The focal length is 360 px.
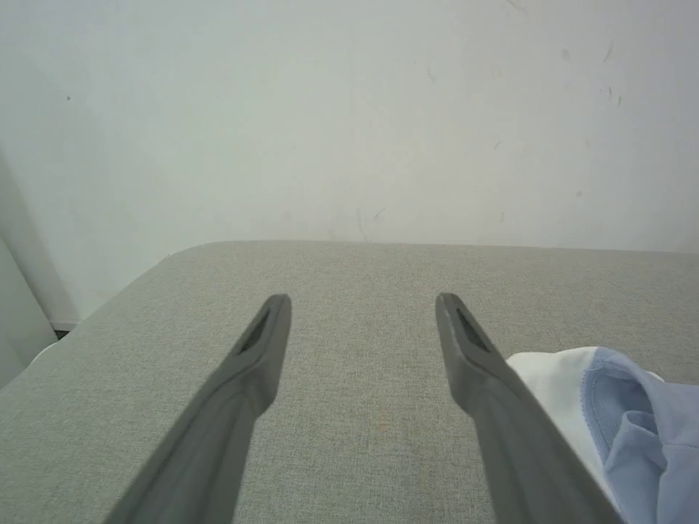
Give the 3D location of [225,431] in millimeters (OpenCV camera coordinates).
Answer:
(-23, 32, 67)

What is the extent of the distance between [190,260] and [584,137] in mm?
646

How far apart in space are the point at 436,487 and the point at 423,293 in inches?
7.88

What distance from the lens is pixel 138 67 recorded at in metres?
0.638

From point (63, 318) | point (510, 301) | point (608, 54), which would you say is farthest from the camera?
point (63, 318)

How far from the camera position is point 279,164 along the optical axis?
67.7cm

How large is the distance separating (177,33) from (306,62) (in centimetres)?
21.7

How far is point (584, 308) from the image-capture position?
0.328 metres

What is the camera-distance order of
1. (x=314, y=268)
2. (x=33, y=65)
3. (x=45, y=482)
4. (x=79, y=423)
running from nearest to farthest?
(x=45, y=482) < (x=79, y=423) < (x=314, y=268) < (x=33, y=65)

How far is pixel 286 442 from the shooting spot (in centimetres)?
23.5

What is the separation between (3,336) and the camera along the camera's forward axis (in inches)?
32.22

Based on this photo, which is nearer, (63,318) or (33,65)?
(33,65)

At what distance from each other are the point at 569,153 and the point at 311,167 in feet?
1.466

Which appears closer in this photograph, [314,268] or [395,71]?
[314,268]

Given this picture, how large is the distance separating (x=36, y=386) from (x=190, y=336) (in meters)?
0.135

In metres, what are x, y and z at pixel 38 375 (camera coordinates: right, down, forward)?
(-0.288, 0.106, 0.335)

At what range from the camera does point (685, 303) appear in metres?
0.329

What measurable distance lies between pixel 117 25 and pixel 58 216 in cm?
44.2

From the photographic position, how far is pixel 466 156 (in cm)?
60.9

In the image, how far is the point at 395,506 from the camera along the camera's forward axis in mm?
195

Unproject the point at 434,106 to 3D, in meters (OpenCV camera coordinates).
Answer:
(0.138, -0.254, 0.582)

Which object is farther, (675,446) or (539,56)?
(539,56)

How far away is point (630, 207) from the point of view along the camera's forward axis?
595mm
